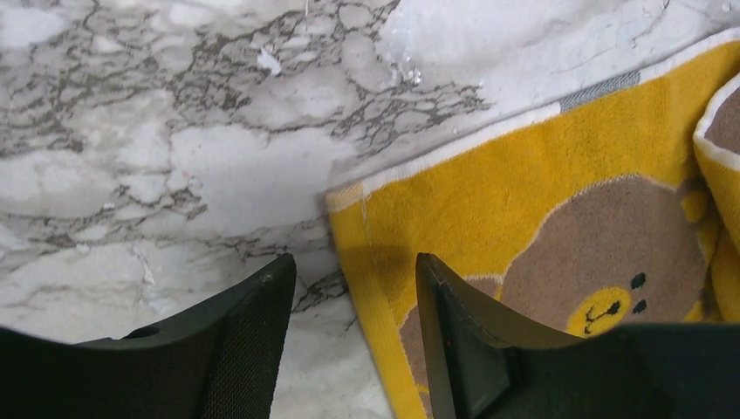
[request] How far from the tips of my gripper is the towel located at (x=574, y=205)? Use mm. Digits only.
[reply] 119
